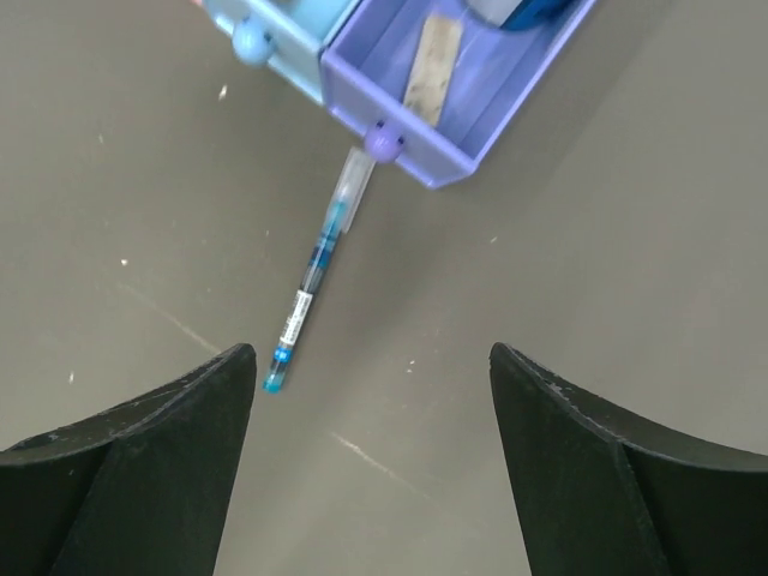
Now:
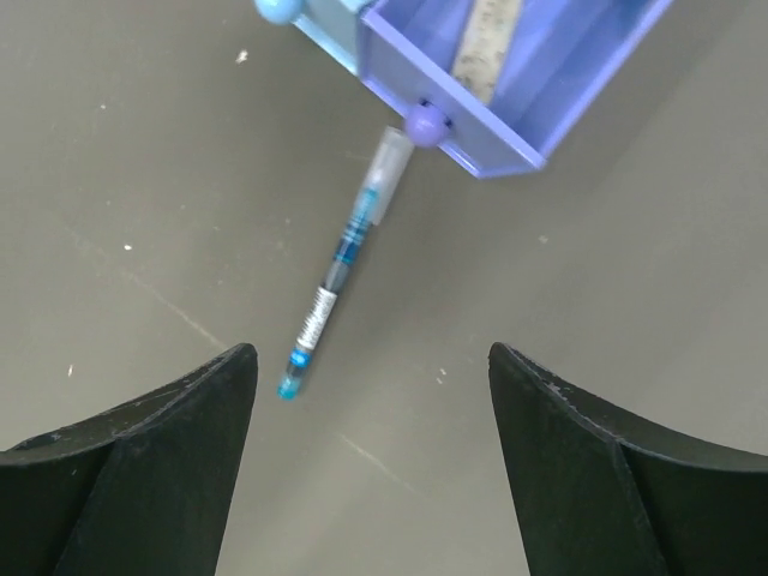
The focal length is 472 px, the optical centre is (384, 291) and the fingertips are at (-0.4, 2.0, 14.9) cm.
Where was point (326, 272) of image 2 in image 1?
[304, 276]
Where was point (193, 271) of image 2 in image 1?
[184, 281]
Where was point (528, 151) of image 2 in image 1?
[466, 160]
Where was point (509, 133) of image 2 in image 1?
[450, 146]
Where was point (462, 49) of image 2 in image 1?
[412, 80]
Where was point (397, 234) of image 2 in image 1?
[364, 240]
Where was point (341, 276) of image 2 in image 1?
[316, 279]
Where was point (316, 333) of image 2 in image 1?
[295, 330]
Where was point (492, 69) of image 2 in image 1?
[437, 95]
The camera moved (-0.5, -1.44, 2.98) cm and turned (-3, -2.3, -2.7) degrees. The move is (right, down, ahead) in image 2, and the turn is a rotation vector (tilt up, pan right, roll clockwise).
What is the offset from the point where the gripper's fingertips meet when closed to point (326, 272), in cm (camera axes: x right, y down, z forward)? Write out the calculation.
Match in image 1: (304, 276)
Lens distortion: small
Corrected for the turn = (304, 276) rotated by (3, 2.3, 2.7) degrees = (325, 248)
Disparity in y = 248 − 272 = -24 px
Pixels from centre = 248 − 291 = -43 px
Depth = (focal length × move down − pixels from centre × move ahead) / disparity = (472 × (-1.44) − (-43) × 2.98) / (-24) = (-679.68 − (-128.14)) / (-24) = -551.54 / (-24) = 23.0 cm
Right of the camera = (x − centre x) × depth / focal length = (326 − 384) × 23.0 / 472 = -2.8 cm
Down from the camera = (y − centre y) × depth / focal length = (272 − 291) × 23.0 / 472 = -0.9 cm
From the fingertips = (right, down, depth) − fingertips = (-2.8, -0.9, 23.0) − (-0.4, 2.0, 14.9) = (-2.4, -2.9, 8.1) cm
Would closing now pinch that exact spot? no
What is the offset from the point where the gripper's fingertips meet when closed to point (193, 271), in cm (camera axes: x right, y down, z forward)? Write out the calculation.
Match in image 1: (184, 281)
Lens distortion: small
Corrected for the turn = (184, 281) rotated by (3, 2.3, 2.7) degrees = (207, 248)
Disparity in y = 248 − 271 = -23 px
Pixels from centre = 248 − 291 = -43 px
Depth = (focal length × move down − pixels from centre × move ahead) / disparity = (472 × (-1.44) − (-43) × 2.98) / (-23) = (-679.68 − (-128.14)) / (-23) = -551.54 / (-23) = 24.0 cm
Right of the camera = (x − centre x) × depth / focal length = (193 − 384) × 24.0 / 472 = -9.7 cm
Down from the camera = (y − centre y) × depth / focal length = (271 − 291) × 24.0 / 472 = -1.0 cm
From the fingertips = (right, down, depth) − fingertips = (-9.7, -1.0, 24.0) − (-0.4, 2.0, 14.9) = (-9.3, -3.0, 9.1) cm
Would closing now pinch that exact spot? no
